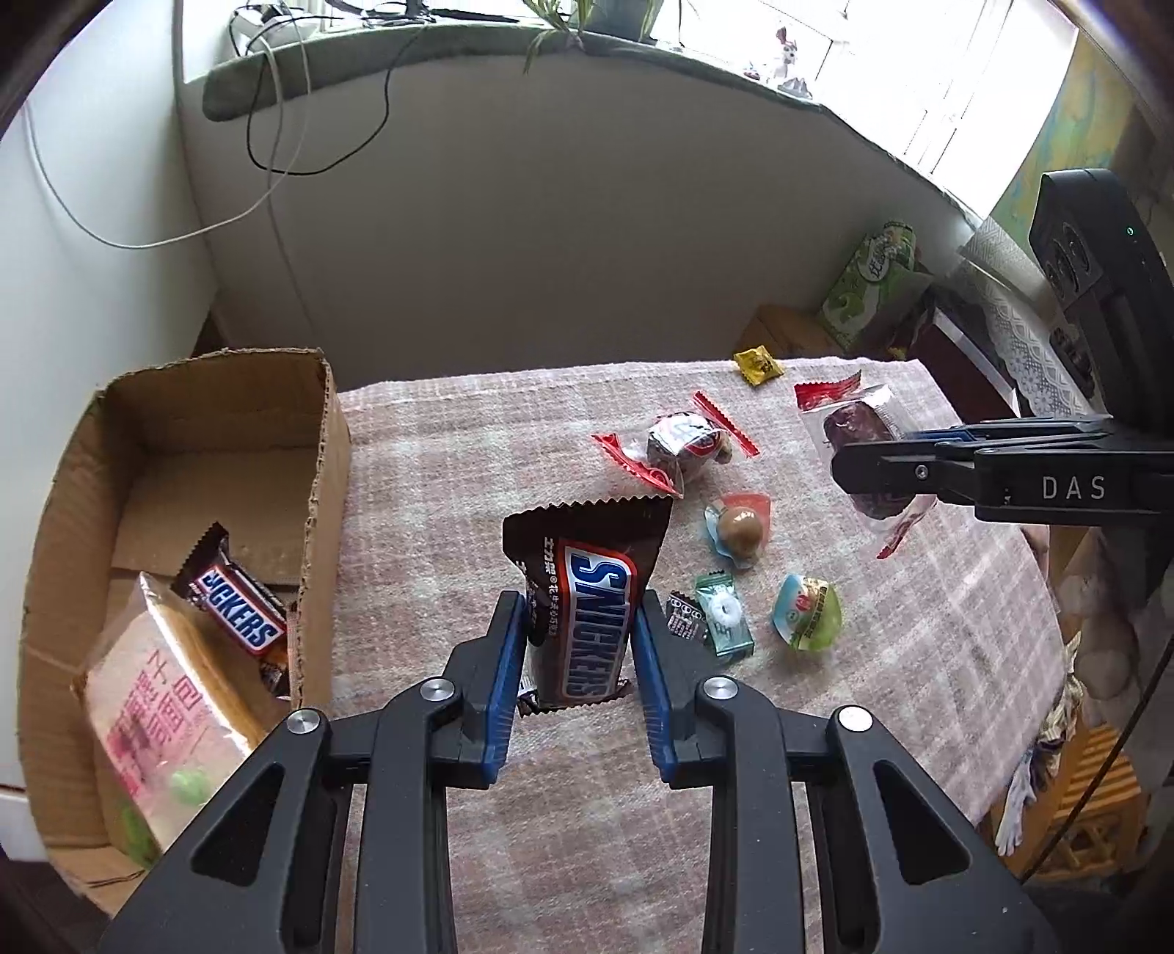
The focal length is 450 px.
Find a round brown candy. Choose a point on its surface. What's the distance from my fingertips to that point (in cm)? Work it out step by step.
Where the fingertips would meet: at (577, 604), depth ~ 13.1 cm
Round brown candy: at (739, 525), depth ~ 22.5 cm
Ahead = object depth - fingertip depth = 22.5 - 13.1 = 9.4 cm
Right of the fingertips ~ 8.5 cm
Down from the fingertips ~ -1.5 cm
Total distance = sqrt(ahead**2 + right**2 + down**2) = sqrt(9.4**2 + 8.5**2 + (-1.5)**2) = 12.8 cm
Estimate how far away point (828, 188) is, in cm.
57.4
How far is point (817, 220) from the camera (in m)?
0.636
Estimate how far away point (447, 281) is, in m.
0.577
